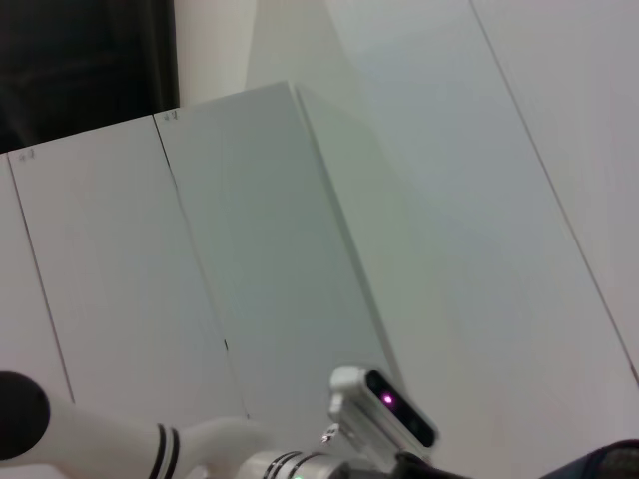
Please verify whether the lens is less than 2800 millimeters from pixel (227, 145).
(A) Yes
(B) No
(A)
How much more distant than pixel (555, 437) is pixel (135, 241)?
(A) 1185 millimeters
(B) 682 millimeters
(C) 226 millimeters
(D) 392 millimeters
(B)
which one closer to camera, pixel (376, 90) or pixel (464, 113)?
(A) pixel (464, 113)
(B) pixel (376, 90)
(A)
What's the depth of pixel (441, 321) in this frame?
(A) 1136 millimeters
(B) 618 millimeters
(A)
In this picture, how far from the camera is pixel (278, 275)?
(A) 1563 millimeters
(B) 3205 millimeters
(A)
